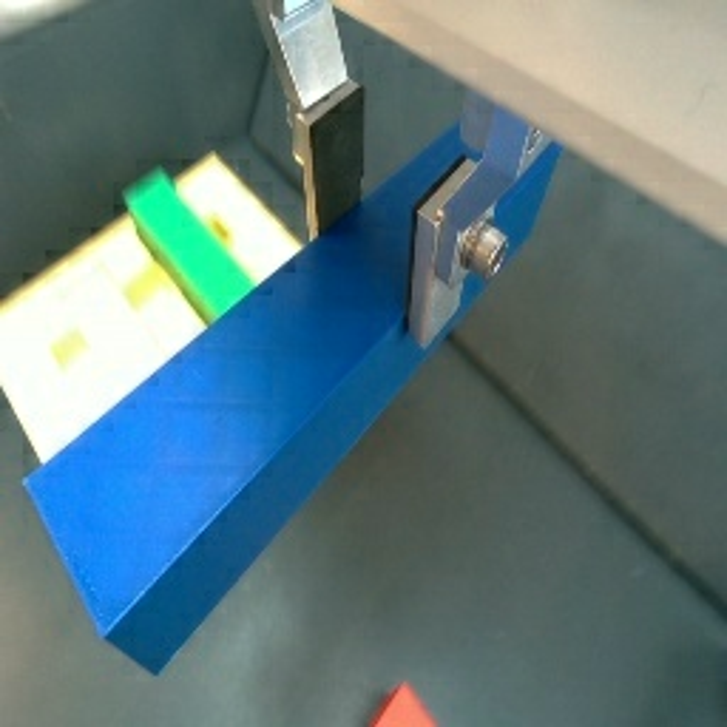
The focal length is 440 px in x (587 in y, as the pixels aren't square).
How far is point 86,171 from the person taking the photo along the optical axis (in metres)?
0.43

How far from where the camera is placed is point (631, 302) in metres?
0.35

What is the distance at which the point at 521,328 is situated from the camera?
391mm

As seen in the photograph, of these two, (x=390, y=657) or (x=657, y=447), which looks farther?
(x=657, y=447)

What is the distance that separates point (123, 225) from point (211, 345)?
1.056ft

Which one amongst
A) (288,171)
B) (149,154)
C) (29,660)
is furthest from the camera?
(288,171)

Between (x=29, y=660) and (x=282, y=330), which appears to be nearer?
(x=282, y=330)

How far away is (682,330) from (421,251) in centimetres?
30.7

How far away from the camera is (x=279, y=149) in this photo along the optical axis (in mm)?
511

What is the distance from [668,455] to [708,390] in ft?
0.15

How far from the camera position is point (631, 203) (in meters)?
0.34

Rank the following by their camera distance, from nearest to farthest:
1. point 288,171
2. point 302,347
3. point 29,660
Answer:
point 302,347 < point 29,660 < point 288,171

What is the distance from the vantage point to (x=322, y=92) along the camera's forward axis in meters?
0.14

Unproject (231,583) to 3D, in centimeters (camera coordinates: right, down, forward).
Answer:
(-3.7, 5.0, 13.3)

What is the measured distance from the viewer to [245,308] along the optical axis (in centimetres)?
14.3

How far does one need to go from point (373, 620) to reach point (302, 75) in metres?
0.28

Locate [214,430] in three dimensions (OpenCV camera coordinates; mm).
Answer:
(-39, 14, 122)

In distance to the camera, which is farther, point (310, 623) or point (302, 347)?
point (310, 623)

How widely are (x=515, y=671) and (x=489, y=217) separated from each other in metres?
0.28

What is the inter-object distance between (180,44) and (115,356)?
257 millimetres

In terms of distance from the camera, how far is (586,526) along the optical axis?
0.36 meters

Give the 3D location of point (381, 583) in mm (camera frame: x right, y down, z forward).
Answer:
(20, 124, 332)

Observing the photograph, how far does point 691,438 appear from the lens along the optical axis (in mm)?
333
